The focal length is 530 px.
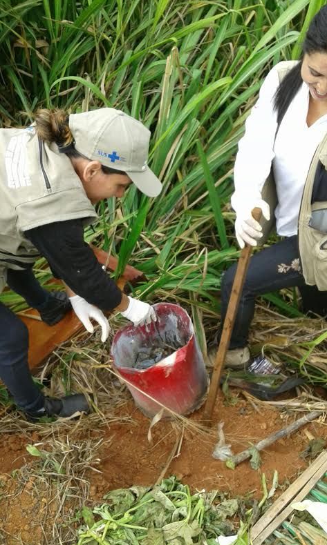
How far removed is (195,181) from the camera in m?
2.24

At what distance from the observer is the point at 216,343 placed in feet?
6.84

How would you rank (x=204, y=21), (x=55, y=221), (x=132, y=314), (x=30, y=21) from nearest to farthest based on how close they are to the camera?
(x=55, y=221)
(x=132, y=314)
(x=204, y=21)
(x=30, y=21)

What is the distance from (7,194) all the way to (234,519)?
1145 millimetres

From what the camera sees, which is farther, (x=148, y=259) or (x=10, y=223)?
(x=148, y=259)

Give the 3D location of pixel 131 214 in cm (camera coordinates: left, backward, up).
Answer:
(13, -221, 24)

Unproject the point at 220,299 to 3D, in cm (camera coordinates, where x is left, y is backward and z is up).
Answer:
(-22, -210, -10)

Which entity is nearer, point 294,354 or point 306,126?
point 306,126

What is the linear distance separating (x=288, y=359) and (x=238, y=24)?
4.86 ft

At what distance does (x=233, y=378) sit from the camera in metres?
2.00

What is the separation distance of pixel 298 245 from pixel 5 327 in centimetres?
93

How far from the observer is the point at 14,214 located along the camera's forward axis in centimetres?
138

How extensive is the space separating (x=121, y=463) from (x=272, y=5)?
6.62 feet

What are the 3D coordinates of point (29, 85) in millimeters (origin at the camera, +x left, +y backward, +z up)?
(705, -2801, 983)

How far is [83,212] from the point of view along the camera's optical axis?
53.6 inches

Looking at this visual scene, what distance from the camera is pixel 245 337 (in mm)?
1957

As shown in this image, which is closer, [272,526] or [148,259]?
[272,526]

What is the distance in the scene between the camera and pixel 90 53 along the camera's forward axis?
2.69m

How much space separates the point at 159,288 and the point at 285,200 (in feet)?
2.16

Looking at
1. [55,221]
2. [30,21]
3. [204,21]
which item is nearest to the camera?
[55,221]

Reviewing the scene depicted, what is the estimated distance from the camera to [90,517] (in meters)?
1.61

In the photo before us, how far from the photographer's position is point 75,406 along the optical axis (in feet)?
6.46

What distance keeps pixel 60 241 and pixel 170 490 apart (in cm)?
86
